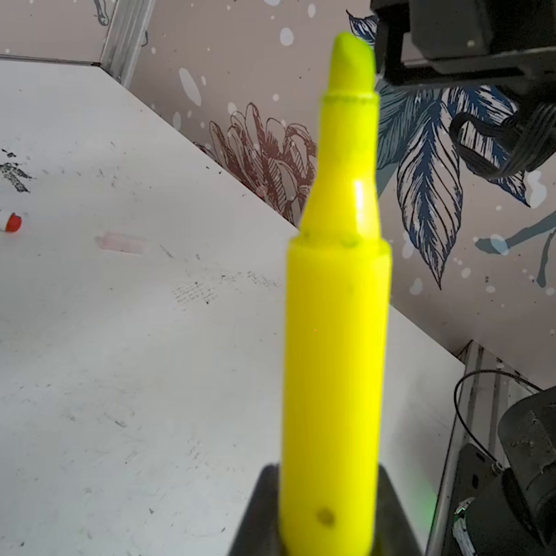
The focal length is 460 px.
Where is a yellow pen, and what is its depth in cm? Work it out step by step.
Pixel: (338, 255)
Edge pixels: (286, 335), (384, 339)
Size in pixels = sqrt((384 - 286)**2 + (339 - 335)**2) = 98 px
Actual size ~ 1.4 cm
Depth = focal length * actual size / size in pixels = 460 * 1.4 / 98 = 6.6 cm
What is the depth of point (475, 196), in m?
0.61
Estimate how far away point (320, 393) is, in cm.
6.4
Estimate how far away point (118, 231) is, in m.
0.46
